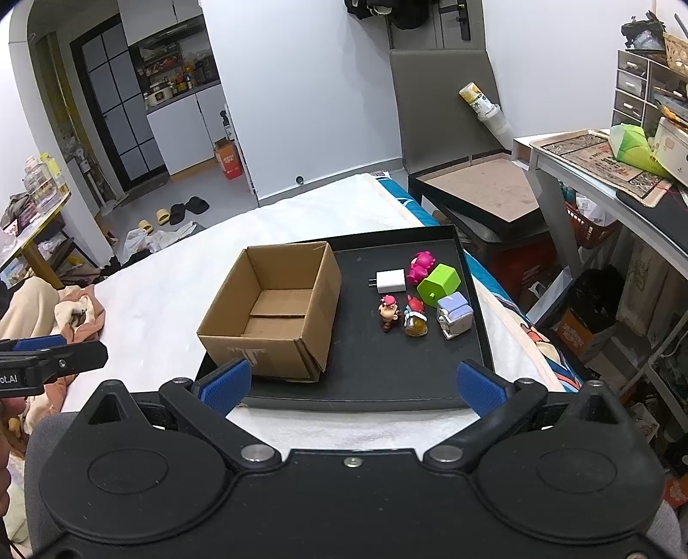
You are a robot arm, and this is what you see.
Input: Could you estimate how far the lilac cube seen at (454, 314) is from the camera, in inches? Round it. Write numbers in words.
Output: seventeen inches
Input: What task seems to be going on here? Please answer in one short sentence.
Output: The small objects on the black tray seem to be about to be sorted into the box.
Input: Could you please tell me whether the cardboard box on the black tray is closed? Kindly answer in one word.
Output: No
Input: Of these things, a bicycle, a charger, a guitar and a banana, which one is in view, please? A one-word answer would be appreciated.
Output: Charger
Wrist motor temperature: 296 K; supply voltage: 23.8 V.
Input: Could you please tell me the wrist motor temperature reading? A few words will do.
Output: 296 K
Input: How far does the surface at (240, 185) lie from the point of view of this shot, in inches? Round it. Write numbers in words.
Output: eighty-seven inches
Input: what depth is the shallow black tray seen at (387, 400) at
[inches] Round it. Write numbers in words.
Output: fifteen inches
